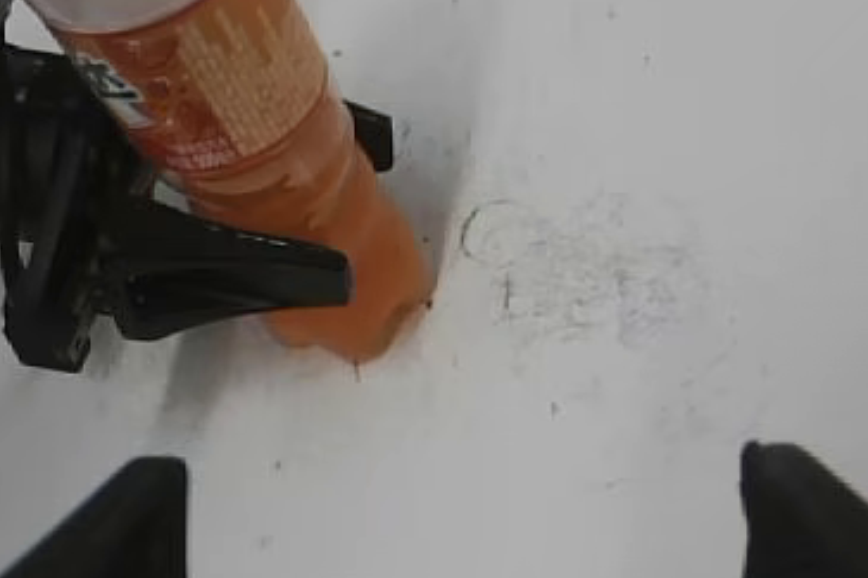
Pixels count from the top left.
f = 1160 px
Projected onto the approach axis, the distance from the fingertips to the orange label seen at (x=210, y=84) comes to 177 mm.
To center on the orange label seen at (x=210, y=84), the arm must translate left.
Measured in the wrist cam image, the orange label seen at (x=210, y=84)'s vertical distance from the end effector's aim line is 5 mm up.
